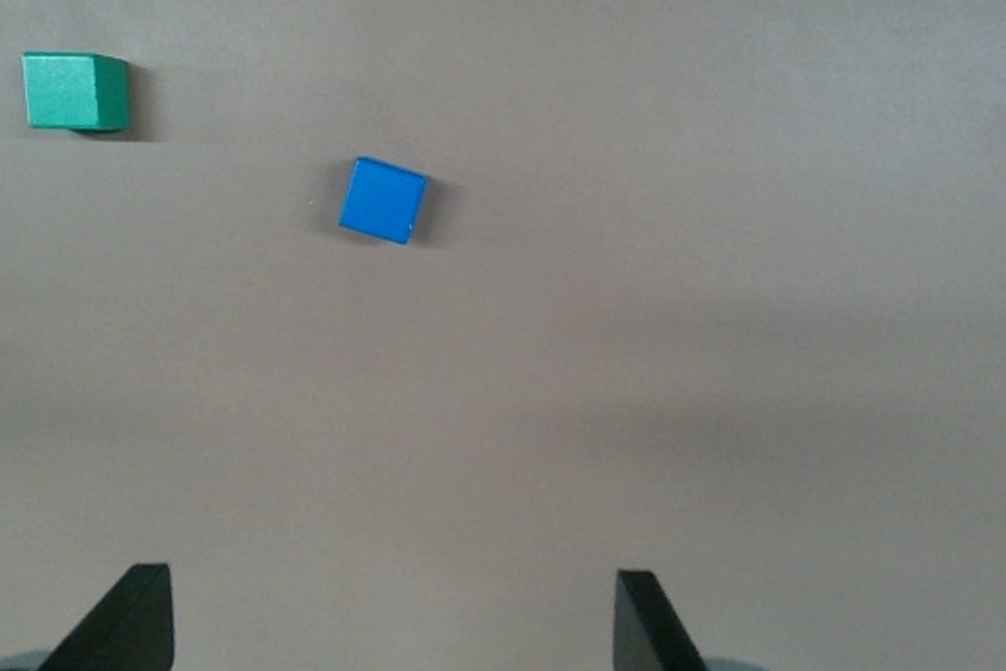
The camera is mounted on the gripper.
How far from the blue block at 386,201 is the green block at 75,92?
roughly 21.9 centimeters
